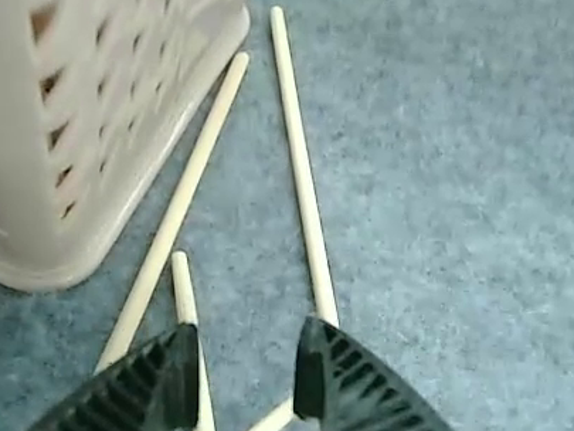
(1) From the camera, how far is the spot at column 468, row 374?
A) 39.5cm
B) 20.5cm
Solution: B) 20.5cm
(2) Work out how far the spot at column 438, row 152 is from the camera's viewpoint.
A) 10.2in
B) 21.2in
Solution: A) 10.2in
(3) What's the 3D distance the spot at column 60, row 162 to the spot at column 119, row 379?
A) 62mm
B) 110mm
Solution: A) 62mm
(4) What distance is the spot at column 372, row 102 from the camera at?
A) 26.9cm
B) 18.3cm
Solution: A) 26.9cm
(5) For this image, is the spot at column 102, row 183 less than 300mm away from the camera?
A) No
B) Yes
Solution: B) Yes
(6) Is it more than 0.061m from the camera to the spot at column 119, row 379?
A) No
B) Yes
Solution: B) Yes
